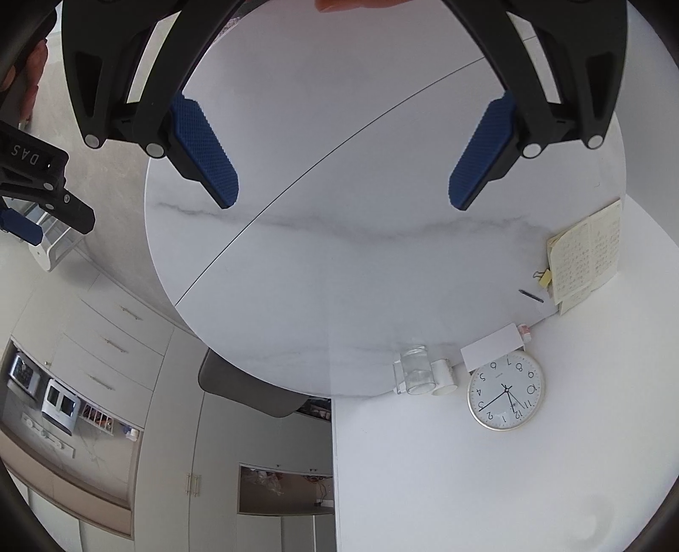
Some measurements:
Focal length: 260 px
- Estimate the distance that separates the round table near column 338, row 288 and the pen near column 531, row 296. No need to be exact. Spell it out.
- fifty-two centimetres
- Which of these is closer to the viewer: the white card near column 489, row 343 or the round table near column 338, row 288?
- the round table
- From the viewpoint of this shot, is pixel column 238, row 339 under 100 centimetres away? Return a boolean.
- true
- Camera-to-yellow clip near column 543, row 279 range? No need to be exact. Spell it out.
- fifty-two centimetres
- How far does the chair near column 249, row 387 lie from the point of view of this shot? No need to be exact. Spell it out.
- eighty centimetres
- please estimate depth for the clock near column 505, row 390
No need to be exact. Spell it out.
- sixty-two centimetres
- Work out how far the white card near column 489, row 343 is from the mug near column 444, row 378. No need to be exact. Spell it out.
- eighteen centimetres
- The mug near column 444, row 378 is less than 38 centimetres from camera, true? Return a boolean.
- false
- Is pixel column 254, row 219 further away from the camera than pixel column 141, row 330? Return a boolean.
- false
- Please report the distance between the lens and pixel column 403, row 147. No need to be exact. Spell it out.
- thirty-four centimetres
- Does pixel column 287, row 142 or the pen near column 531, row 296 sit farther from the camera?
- the pen near column 531, row 296
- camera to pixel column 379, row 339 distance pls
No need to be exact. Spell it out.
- sixty-six centimetres
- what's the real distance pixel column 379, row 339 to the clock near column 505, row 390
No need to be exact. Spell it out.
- forty-three centimetres
